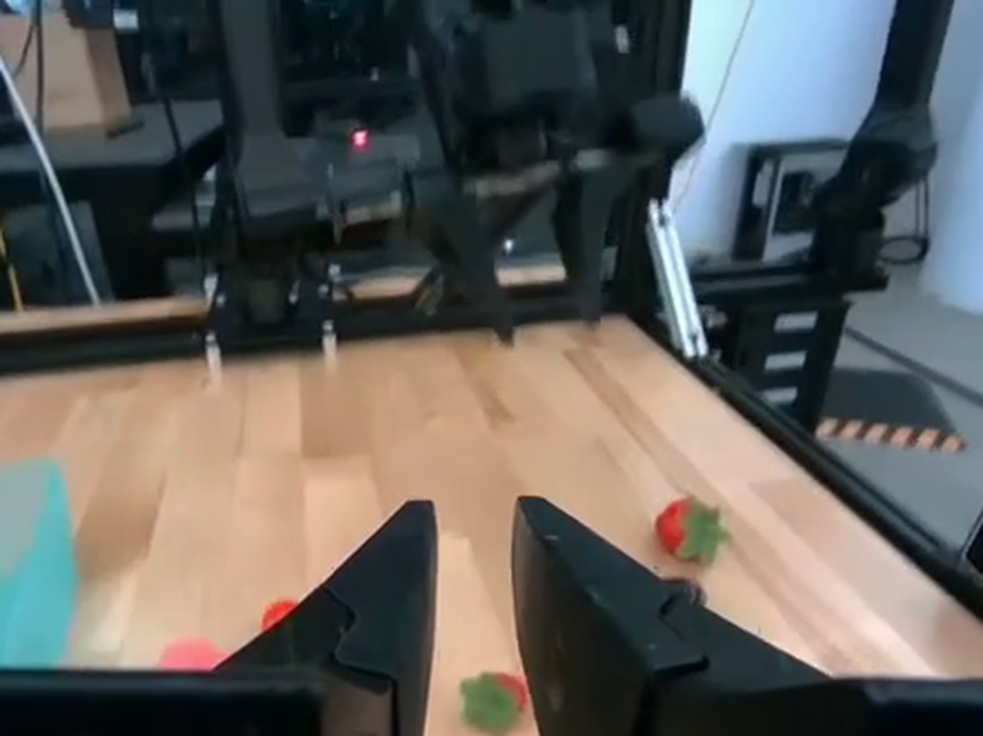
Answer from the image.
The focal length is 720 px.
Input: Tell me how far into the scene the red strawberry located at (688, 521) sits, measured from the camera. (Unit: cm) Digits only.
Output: 39.5
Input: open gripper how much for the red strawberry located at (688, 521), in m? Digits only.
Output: 0.034
